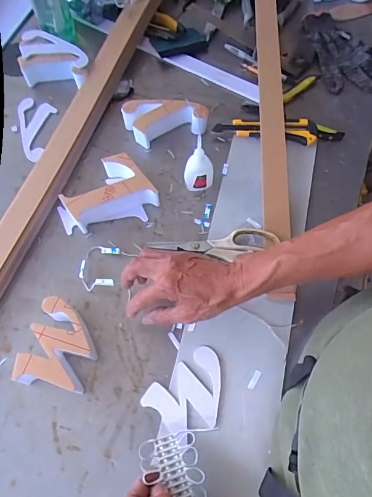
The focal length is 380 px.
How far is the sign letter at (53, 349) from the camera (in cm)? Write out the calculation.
Opposite edges: (61, 298), (26, 384)
Physical span ≈ 12.0 cm
Span in the image = sqrt((61 - 26)^2 + (384 - 298)^2) = 93 px
Distance = focal length * physical span / span in the image = 380 * 12.0 / 93 = 49.0 cm
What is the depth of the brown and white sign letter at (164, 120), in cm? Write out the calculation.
Opposite edges: (124, 124), (207, 124)
Physical span ≈ 13.8 cm
Span in the image = 207 - 124 = 83 px
Distance = focal length * physical span / span in the image = 380 * 13.8 / 83 = 63.2 cm
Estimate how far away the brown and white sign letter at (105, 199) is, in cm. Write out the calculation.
Opposite edges: (57, 209), (157, 190)
Physical span ≈ 15.5 cm
Span in the image = sqrt((157 - 57)^2 + (209 - 190)^2) = 102 px
Distance = focal length * physical span / span in the image = 380 * 15.5 / 102 = 57.7 cm
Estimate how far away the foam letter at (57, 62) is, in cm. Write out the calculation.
Opposite edges: (17, 58), (88, 58)
Physical span ≈ 12.6 cm
Span in the image = 88 - 17 = 71 px
Distance = focal length * physical span / span in the image = 380 * 12.6 / 71 = 67.4 cm
